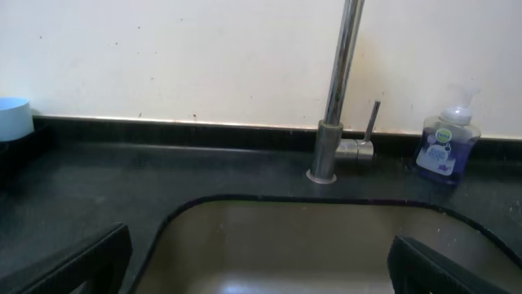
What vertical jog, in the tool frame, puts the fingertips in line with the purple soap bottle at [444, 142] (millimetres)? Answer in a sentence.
The TCP, moving up or down in gripper coordinates to center on the purple soap bottle at [444, 142], needs to go 116 mm down.
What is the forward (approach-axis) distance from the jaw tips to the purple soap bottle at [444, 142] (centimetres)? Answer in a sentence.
Projected onto the approach axis, the distance from the fingertips to the purple soap bottle at [444, 142] comes to 31.8 cm.
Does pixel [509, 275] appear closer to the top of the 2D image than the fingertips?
No.
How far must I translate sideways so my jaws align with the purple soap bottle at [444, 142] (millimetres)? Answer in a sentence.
For the fingers to line up with the purple soap bottle at [444, 142], the hand should shift 292 mm to the right.
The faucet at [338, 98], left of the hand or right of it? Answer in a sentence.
For alignment with the faucet at [338, 98], the direction of travel is right.
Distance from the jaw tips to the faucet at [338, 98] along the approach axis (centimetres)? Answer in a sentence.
In the gripper's forward direction, the gap from the tips to the faucet at [338, 98] measures 30.0 cm.
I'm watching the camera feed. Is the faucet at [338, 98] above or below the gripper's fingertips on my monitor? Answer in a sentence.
The faucet at [338, 98] appears above the gripper's fingertips in the picture.
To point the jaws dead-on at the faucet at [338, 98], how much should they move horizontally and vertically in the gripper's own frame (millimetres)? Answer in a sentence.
To line the gripper up with the faucet at [338, 98] in its own frame, it should move 106 mm to the right and 39 mm down.
